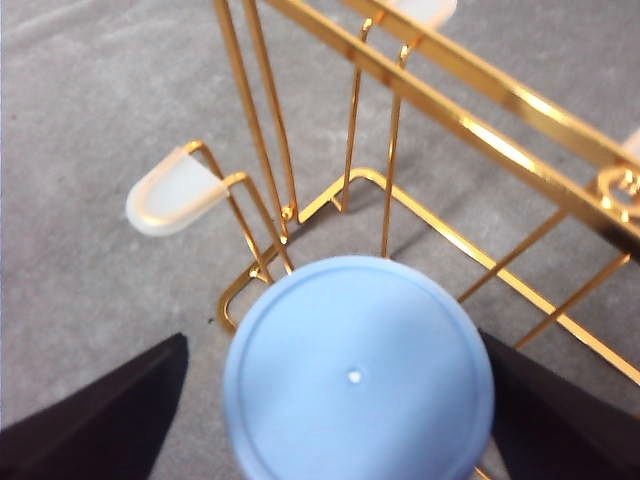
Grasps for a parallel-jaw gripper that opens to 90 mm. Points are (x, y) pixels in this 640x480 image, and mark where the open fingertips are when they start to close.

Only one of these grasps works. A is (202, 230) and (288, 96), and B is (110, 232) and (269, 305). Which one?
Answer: B

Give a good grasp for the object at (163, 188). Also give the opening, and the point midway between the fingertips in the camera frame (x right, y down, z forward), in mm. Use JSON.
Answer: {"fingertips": [[180, 131], [284, 305]], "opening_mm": 76, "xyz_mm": [-33, -9, 146]}

